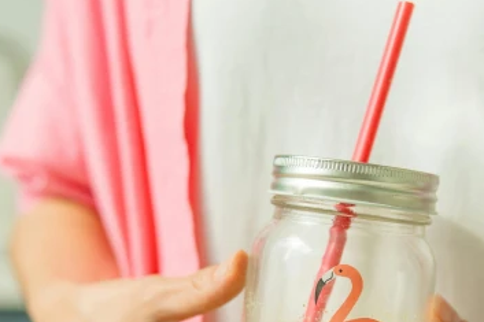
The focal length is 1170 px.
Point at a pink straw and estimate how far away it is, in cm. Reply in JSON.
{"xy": [359, 158], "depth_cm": 49.0}
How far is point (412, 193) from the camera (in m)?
0.484
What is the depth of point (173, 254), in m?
0.584
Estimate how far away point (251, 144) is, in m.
0.570
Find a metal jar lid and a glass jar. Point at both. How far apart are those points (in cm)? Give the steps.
Metal jar lid: at (355, 182), depth ≈ 47.7 cm
Glass jar: at (358, 318), depth ≈ 48.1 cm
Difference across the image ≈ 5.5 cm
Depth difference = 48.1 − 47.7 = 0.4 cm
Total distance = √(difference across the image² + depth difference²) = √(5.5² + 0.4²) = 5.5 cm
